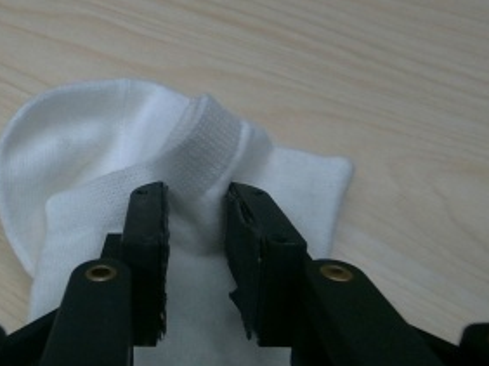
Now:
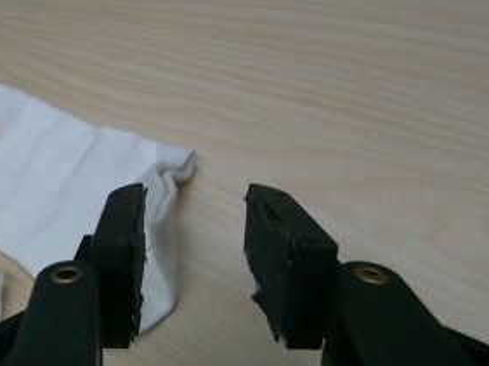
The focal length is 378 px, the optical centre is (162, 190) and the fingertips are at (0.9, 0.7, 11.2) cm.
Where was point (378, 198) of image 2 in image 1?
[284, 133]
